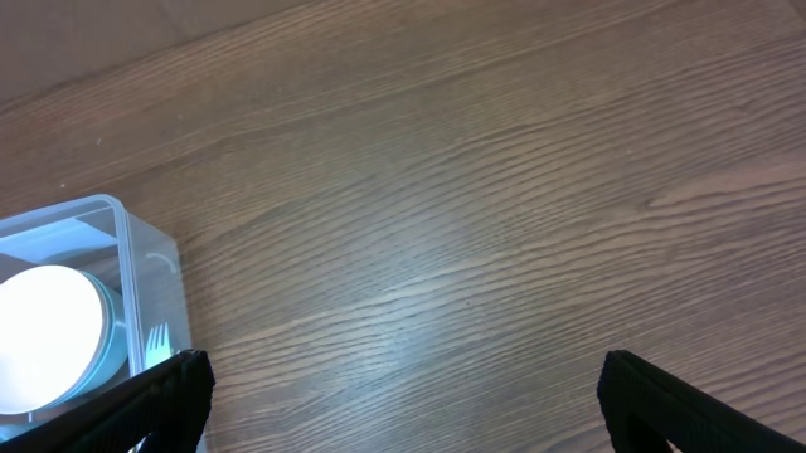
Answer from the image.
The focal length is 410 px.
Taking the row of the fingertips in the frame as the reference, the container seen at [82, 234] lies above it.
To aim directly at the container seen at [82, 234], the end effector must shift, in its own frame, down.
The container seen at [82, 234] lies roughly 40 cm from the fingertips.
